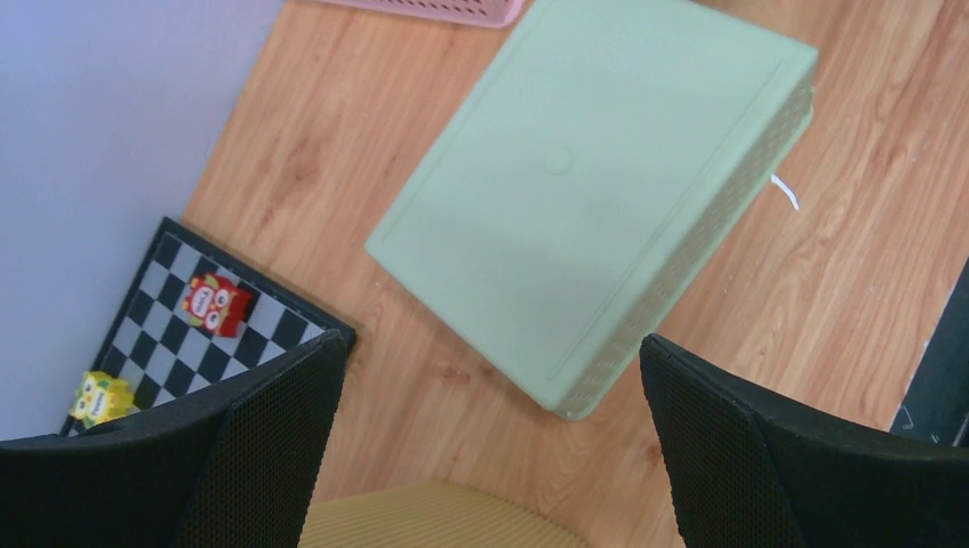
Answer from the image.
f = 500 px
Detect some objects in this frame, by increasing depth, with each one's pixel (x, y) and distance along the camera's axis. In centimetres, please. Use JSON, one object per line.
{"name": "light green plastic box", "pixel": [606, 151], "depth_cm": 31.7}
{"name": "black and white checkerboard", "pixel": [151, 345], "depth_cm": 53.9}

